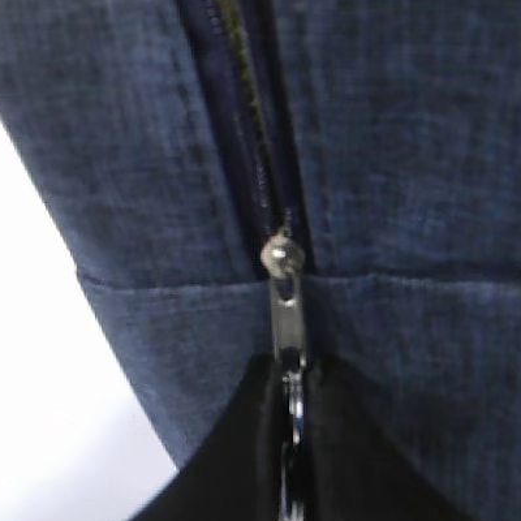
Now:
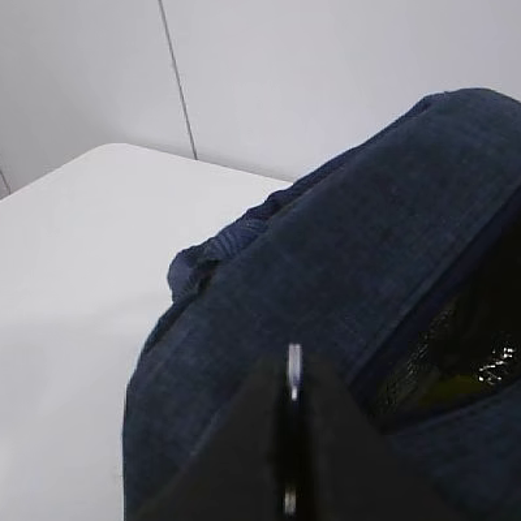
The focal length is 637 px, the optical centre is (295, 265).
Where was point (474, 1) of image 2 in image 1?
out of view
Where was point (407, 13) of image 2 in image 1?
out of view
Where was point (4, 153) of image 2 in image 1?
hidden
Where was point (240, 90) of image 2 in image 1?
out of view
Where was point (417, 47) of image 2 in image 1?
out of view
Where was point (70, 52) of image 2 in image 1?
out of view
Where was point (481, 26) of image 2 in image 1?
out of view
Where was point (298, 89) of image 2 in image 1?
out of view
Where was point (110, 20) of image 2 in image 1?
out of view
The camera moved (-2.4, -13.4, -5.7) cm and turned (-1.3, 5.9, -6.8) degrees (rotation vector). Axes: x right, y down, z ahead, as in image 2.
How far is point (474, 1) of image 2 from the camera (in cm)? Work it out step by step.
Same point in image 1: out of view, so can't triangulate
Depth ~ 43.8 cm
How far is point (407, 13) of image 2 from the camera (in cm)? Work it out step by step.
Same point in image 1: out of view, so can't triangulate
Depth ~ 47.1 cm
